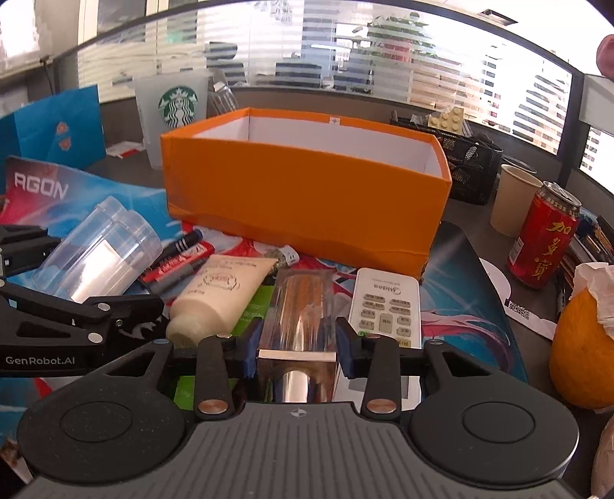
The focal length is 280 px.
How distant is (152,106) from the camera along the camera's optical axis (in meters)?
0.392

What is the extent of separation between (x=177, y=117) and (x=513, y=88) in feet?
2.106

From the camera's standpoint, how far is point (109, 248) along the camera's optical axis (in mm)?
149

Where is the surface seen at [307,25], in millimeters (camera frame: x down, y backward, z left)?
(-445, -425, -23)

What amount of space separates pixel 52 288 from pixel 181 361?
123 millimetres

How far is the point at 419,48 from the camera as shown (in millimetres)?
398

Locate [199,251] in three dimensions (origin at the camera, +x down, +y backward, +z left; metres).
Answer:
(-0.004, -0.265, 0.093)

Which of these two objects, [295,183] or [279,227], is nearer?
[295,183]

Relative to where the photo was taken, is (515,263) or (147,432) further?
(515,263)

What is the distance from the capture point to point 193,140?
0.829 ft

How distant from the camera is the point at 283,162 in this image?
232mm

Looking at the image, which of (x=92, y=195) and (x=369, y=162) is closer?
(x=369, y=162)

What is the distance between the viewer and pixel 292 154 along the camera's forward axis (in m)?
0.225

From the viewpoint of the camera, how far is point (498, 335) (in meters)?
0.201

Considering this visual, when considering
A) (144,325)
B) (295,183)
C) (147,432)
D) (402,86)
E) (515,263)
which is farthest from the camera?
(402,86)

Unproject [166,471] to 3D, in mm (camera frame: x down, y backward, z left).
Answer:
(38, -35, 22)

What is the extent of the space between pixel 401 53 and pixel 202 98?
379 mm

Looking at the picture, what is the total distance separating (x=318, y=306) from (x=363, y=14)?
0.548 meters

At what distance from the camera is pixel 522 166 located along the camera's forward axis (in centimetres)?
43.0

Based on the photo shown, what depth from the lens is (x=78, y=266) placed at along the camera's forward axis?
0.451 feet

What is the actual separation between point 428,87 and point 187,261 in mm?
517

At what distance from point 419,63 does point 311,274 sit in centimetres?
50.0

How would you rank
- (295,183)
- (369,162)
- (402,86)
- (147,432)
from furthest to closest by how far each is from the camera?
(402,86) > (295,183) > (369,162) > (147,432)
